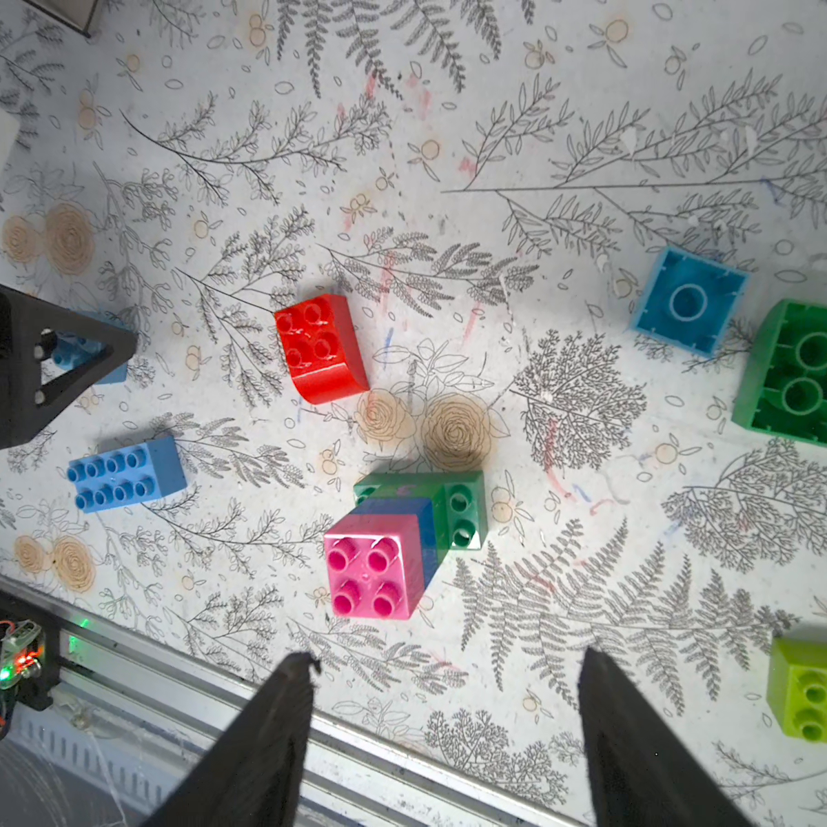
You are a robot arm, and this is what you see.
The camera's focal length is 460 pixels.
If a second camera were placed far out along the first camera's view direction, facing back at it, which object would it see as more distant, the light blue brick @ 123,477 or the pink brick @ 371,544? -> the pink brick
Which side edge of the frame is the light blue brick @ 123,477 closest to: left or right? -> left
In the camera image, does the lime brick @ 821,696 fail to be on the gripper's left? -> yes
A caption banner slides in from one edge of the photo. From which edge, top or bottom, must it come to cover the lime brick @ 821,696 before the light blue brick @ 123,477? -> bottom
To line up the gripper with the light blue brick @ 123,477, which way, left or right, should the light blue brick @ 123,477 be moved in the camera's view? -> right
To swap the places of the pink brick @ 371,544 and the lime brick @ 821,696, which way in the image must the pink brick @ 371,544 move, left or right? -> right
